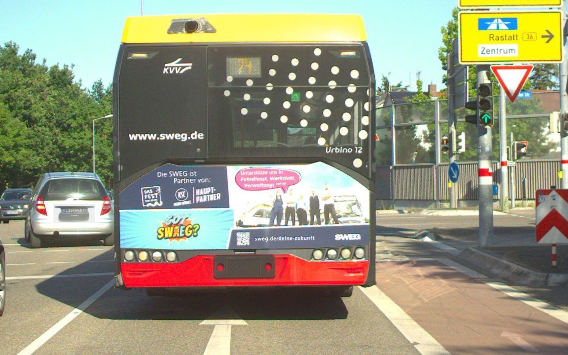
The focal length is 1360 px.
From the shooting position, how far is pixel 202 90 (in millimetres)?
12731

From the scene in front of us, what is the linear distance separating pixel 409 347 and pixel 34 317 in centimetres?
457

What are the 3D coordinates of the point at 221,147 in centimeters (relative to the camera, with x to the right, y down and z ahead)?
(-59, -28, 1272)

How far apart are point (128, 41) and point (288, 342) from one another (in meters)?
3.21

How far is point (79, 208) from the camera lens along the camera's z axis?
27950 mm

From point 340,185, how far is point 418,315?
89.3 inches

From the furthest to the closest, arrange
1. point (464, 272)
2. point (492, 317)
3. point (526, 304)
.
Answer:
point (464, 272), point (526, 304), point (492, 317)

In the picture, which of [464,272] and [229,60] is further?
[464,272]

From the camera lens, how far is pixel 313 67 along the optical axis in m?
12.8

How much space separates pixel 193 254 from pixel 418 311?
317cm

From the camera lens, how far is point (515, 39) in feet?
85.4

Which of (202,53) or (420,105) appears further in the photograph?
(420,105)

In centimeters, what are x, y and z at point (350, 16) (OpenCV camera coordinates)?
(63, -152, 1289)

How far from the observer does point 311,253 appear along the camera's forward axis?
12.7 meters

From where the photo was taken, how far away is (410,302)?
15753mm

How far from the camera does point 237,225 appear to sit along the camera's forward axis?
12735mm

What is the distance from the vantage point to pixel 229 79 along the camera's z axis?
12.7 meters

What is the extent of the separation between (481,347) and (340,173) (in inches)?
84.9

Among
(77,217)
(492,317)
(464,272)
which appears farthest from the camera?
(77,217)

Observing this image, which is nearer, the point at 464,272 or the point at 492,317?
the point at 492,317

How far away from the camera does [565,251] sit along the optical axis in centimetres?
1895

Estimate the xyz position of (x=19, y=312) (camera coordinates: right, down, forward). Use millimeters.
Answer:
(-2902, 1477, 14895)

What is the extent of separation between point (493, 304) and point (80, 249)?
13472 mm
